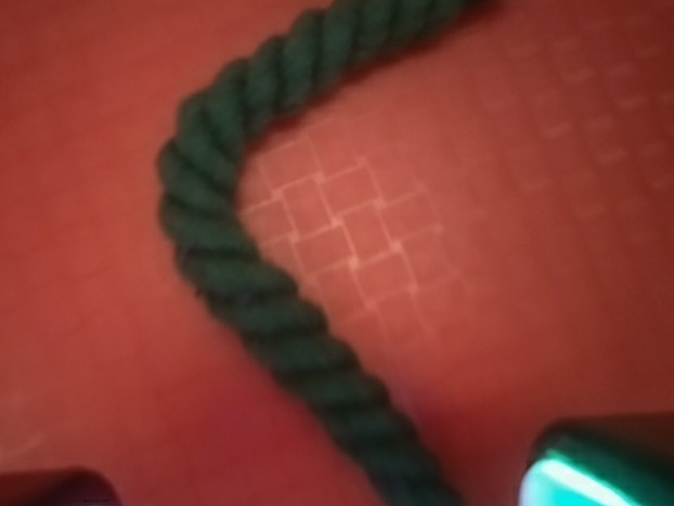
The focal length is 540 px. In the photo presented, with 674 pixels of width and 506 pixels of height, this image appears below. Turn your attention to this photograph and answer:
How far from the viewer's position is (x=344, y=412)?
0.09 metres

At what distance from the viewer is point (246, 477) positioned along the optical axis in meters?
0.09

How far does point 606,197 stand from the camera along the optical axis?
4.07 inches

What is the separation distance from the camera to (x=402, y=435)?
0.09m

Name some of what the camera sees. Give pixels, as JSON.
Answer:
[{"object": "rope", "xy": [272, 296]}]

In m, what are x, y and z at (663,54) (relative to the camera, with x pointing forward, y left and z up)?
(0.109, -0.066, 0.040)

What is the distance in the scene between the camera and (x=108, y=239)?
97 millimetres

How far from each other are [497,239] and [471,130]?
0.069 ft

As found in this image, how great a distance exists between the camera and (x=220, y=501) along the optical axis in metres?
0.09

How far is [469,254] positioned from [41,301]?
0.08 metres

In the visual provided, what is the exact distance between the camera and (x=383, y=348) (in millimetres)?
96

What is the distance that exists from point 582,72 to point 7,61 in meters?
0.11

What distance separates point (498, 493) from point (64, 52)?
11.5 centimetres

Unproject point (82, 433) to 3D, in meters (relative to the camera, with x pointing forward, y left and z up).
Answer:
(0.091, 0.046, -0.032)

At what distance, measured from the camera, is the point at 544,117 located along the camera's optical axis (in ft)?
0.34
